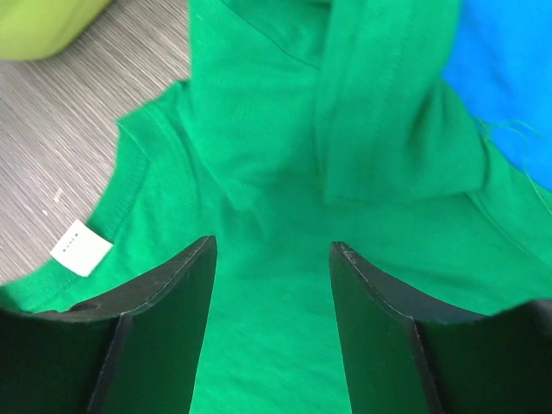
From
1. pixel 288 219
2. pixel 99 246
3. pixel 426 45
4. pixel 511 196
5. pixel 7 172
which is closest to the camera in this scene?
pixel 426 45

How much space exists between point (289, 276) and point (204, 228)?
0.064 metres

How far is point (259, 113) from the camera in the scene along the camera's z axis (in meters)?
0.164

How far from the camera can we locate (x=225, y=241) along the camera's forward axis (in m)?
0.219

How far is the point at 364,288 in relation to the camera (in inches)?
3.50

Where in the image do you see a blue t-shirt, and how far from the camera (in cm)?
(509,78), 14.9 cm

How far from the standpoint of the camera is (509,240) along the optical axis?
7.00 inches

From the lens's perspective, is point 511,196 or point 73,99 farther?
point 73,99

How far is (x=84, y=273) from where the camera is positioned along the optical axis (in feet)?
0.782

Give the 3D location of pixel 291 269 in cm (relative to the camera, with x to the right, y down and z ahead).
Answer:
(0.9, 3.9, 21.2)

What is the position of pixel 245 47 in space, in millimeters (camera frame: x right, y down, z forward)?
(-15, -72, 153)

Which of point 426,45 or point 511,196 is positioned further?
point 511,196

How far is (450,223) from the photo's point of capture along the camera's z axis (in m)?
0.182

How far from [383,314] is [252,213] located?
0.131 metres

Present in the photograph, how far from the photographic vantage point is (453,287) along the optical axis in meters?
0.195

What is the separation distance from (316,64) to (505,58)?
8.4 cm

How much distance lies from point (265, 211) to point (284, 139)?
0.044 metres

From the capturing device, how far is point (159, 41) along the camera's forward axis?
23.9 cm
